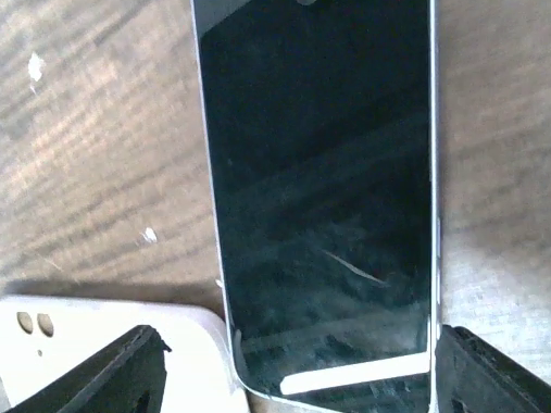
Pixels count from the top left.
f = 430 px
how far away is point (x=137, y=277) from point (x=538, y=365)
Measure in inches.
5.9
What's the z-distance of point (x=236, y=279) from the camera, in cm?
14.8
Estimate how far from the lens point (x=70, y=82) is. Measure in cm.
17.2
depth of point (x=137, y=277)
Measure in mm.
184
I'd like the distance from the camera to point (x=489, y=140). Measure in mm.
108
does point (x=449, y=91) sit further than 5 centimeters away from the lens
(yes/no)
Yes.
